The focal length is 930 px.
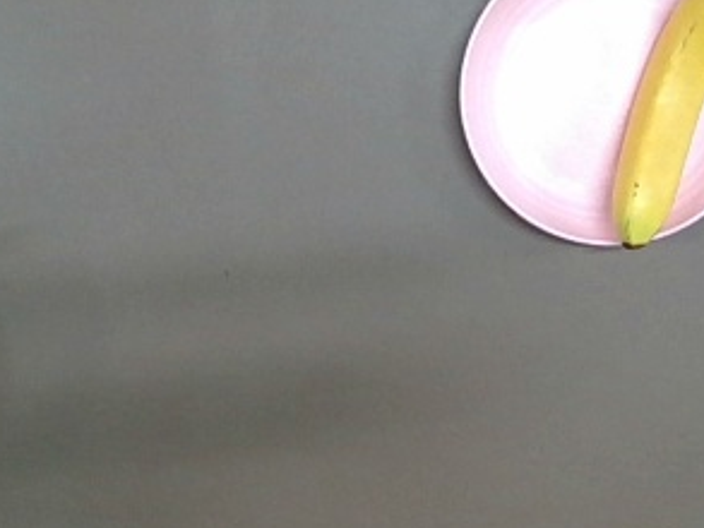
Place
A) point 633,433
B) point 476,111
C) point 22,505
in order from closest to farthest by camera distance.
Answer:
1. point 476,111
2. point 633,433
3. point 22,505

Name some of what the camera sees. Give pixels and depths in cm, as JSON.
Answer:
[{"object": "pink plate", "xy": [556, 97], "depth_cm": 60.0}]

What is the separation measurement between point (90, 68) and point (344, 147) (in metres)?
0.181

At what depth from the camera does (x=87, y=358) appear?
0.669m

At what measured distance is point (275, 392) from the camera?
2.161 feet

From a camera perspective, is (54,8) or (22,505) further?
(22,505)

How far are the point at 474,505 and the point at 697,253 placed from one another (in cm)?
23.4

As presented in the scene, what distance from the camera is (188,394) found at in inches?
26.19

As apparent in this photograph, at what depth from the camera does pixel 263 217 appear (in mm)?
640

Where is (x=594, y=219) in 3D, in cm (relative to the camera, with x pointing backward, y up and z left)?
(-60.5, 2.9, -16.1)

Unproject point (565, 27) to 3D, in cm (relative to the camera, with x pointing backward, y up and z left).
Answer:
(-59.2, 15.4, -13.9)

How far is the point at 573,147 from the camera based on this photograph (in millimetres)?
603

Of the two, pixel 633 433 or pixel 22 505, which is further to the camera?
pixel 22 505

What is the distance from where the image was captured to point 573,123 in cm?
60.1

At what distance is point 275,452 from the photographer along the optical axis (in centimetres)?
66.6

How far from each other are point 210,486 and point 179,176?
220 mm

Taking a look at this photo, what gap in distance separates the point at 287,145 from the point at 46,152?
166 mm

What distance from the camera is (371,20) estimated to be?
61.1 cm
